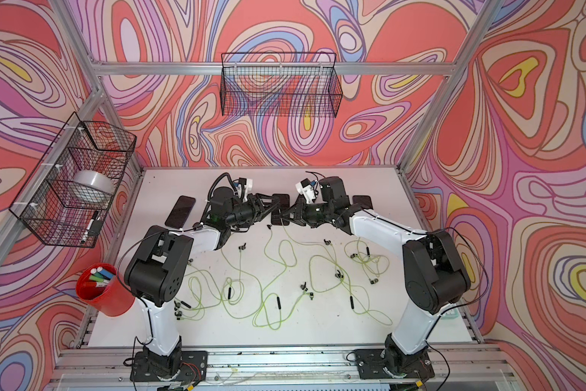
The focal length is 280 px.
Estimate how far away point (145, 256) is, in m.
0.529
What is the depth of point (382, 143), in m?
1.178
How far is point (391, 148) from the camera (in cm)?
120.4
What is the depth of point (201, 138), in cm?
115.3
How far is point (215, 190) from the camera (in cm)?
77.0
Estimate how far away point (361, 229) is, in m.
0.647
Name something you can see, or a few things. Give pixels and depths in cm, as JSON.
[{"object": "far left black phone", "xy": [179, 214], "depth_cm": 104.5}]
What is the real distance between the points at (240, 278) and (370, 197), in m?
0.609
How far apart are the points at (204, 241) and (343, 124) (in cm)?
76.2
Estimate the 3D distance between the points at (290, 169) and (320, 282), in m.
0.539
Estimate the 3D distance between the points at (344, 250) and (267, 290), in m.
0.305
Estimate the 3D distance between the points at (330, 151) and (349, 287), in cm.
57.7
